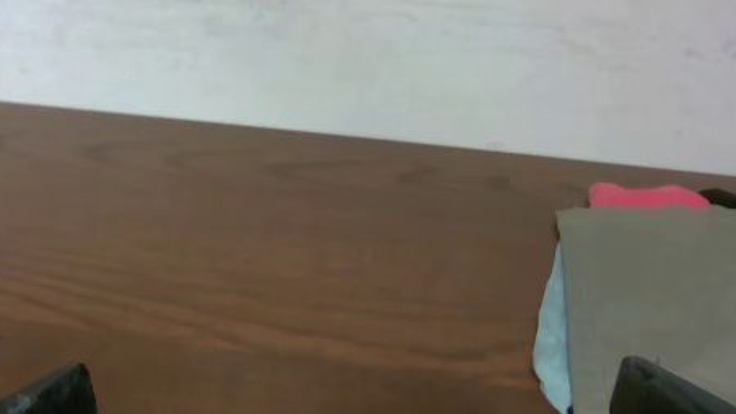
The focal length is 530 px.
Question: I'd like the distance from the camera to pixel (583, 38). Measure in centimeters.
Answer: Approximately 52.7 centimeters.

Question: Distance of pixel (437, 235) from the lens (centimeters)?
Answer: Approximately 44.4 centimeters.

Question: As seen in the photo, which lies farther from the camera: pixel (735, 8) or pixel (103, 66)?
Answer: Pixel (103, 66).

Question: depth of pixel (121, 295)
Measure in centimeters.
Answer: Approximately 34.9 centimeters.

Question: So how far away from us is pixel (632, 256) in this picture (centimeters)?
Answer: Approximately 40.2 centimeters.

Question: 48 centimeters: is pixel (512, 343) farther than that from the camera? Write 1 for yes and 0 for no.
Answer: 0

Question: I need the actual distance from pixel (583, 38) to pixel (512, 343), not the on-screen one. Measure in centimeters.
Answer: Approximately 33.5 centimeters.

